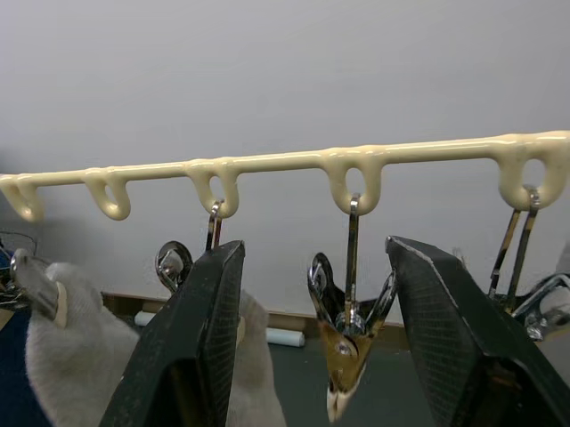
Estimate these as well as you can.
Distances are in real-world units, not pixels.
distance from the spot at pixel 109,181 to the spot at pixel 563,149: 5.7 inches
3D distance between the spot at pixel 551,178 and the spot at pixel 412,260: 1.8 inches
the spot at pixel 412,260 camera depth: 3.6 inches
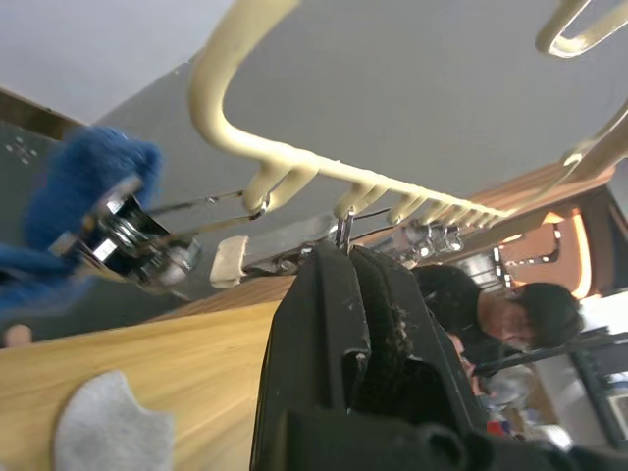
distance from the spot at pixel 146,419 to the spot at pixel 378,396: 11.9 inches
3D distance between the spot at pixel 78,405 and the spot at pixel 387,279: 11.1 inches
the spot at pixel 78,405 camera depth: 10.4 inches
